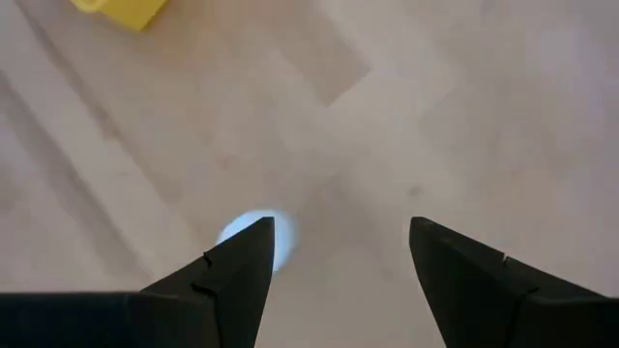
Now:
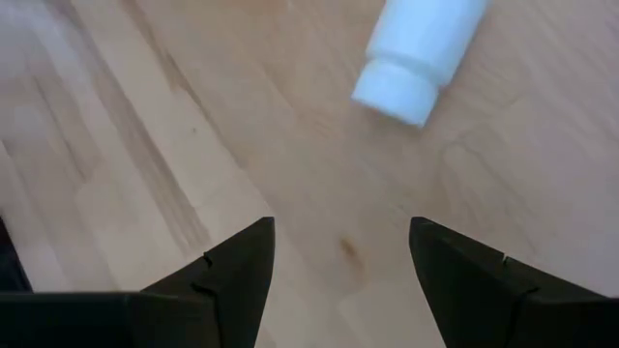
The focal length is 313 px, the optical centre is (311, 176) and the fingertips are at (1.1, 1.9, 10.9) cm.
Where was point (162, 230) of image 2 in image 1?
[88, 255]
